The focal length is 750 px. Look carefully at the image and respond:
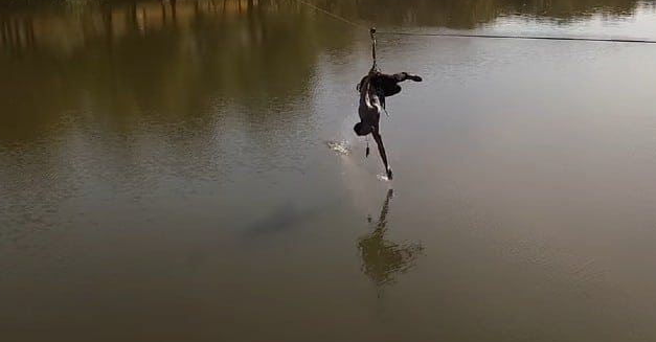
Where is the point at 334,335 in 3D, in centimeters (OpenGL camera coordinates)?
(6, -143, -675)

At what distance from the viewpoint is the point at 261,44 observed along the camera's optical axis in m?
22.3

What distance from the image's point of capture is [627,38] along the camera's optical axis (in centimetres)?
2098

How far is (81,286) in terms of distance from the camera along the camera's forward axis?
7.90 m

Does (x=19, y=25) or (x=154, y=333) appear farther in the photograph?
(x=19, y=25)

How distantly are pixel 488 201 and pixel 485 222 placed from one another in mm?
667

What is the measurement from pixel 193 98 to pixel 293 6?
57.6ft

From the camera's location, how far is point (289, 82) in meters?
16.8

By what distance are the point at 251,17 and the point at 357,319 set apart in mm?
23364

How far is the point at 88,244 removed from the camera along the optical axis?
886cm

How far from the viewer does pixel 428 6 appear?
1224 inches

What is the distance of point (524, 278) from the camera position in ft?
24.6

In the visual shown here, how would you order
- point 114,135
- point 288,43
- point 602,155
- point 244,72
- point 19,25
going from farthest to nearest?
point 19,25
point 288,43
point 244,72
point 114,135
point 602,155

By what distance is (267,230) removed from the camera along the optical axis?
8.92 meters

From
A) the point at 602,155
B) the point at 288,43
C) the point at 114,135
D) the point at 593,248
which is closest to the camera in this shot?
the point at 593,248

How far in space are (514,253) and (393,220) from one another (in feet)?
5.26

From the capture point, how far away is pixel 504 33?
22633mm

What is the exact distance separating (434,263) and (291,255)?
1.55m

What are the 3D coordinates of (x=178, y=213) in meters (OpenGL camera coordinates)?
(-1.84, -0.52, -9.55)

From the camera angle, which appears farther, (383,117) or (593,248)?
(383,117)

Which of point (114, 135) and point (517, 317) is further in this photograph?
point (114, 135)

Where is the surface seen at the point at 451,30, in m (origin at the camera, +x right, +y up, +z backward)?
(3.98, 4.52, -23.84)

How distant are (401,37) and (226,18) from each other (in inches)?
350
